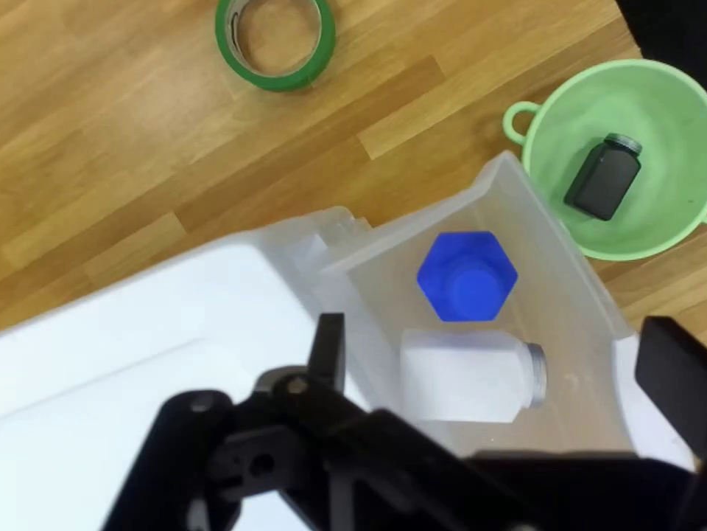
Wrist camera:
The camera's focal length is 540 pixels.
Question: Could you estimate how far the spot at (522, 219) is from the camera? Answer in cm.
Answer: 22.7 centimetres

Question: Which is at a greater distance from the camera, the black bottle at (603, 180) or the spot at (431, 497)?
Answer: the black bottle at (603, 180)

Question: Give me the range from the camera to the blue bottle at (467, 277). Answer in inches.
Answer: 8.4 inches

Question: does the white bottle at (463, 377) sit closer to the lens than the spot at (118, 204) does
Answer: yes

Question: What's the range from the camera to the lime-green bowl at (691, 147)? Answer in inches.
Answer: 17.1 inches

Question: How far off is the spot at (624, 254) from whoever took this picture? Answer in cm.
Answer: 42.5 centimetres

